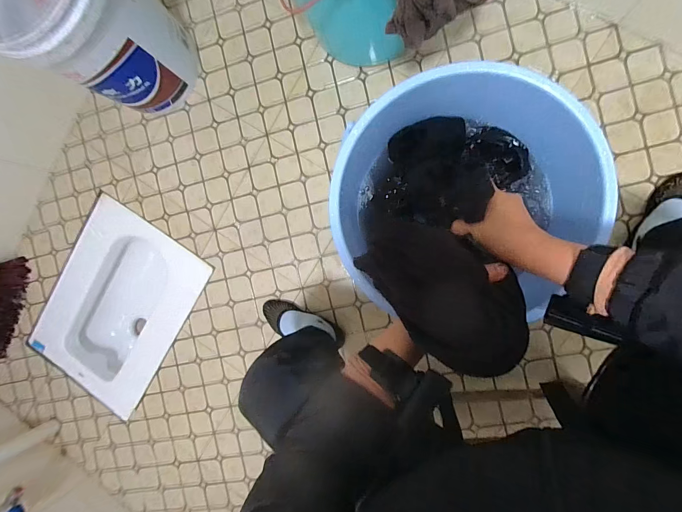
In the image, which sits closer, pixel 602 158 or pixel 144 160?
pixel 602 158

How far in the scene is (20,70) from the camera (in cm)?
94.9

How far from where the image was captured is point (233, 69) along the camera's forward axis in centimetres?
88.8

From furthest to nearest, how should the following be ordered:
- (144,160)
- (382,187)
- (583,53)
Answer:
(144,160), (583,53), (382,187)

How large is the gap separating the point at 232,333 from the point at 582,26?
114.9 cm

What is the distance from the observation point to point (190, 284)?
100.1cm

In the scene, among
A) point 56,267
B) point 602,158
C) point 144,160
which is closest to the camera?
point 602,158

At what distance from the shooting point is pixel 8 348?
40.17 inches

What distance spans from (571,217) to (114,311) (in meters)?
1.30

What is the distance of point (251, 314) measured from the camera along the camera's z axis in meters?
0.91

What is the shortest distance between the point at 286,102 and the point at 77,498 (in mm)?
1280

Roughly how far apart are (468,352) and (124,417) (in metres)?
1.14

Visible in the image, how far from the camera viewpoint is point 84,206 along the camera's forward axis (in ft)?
3.29

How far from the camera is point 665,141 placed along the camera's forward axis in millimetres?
712

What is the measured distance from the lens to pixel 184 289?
101.2 centimetres

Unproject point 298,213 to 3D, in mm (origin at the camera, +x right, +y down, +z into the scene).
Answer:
(-116, -115, 880)

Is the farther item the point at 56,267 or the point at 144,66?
the point at 56,267

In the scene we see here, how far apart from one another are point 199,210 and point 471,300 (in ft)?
2.64

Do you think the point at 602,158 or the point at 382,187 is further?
the point at 382,187

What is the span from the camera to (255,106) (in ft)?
2.91

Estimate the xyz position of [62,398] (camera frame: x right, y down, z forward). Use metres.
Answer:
(-0.880, 0.448, 1.028)

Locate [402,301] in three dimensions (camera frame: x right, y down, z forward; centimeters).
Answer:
(7.1, 5.2, 37.4)

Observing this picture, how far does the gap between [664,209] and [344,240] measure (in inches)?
27.86
